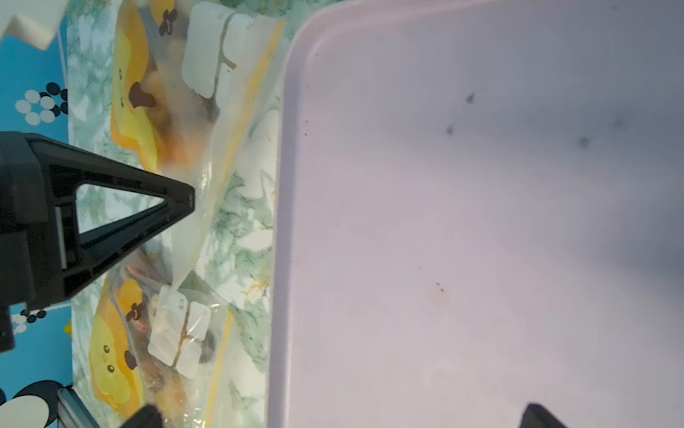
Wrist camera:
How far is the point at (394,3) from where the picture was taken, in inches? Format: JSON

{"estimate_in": 7.1}

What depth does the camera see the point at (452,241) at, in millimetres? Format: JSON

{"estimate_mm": 170}

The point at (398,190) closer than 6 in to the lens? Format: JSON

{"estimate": false}

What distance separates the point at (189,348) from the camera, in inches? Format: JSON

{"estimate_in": 11.6}

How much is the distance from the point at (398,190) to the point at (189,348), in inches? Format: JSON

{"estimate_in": 8.4}

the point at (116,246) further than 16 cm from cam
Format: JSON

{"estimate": true}

